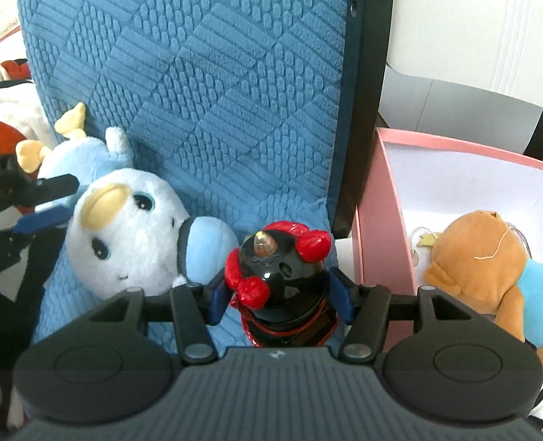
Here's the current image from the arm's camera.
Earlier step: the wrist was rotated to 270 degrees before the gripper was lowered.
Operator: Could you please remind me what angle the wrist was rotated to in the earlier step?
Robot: The wrist was rotated to 270 degrees.
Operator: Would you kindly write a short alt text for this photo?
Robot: A black gripper at a dark red-and-black plush toy on blue quilted fabric, with other soft toys to the left and in a pink container to the right.
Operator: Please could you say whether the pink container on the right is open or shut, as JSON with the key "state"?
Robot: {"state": "open"}
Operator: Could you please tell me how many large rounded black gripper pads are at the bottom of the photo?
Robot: There are two large rounded black gripper pads.
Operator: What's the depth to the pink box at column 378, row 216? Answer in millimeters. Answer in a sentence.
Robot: The camera is separated from the pink box at column 378, row 216 by 210 mm.
